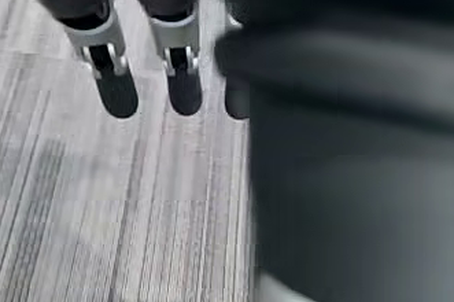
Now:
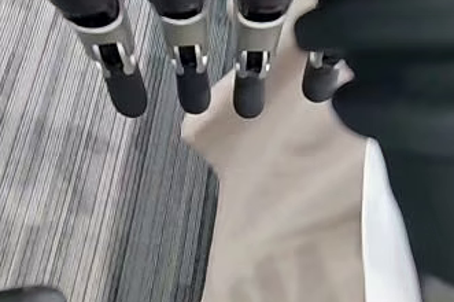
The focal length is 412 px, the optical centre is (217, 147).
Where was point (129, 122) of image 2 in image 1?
[243, 193]
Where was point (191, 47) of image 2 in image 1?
on the gripper
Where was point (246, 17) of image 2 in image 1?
on the gripper
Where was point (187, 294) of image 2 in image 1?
out of view
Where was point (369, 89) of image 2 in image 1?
on the gripper
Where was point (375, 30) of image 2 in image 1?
on the gripper
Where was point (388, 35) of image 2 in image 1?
on the gripper
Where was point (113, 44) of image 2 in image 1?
on the gripper
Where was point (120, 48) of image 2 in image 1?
on the gripper
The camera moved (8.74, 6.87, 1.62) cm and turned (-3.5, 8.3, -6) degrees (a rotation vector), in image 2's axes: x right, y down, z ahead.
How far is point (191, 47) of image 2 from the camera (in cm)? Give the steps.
In image 1: it moves with the camera, so can't triangulate
Estimated depth ≈ 15.4 cm
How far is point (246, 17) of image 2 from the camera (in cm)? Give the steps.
In image 1: it moves with the camera, so can't triangulate
Estimated depth ≈ 13.8 cm
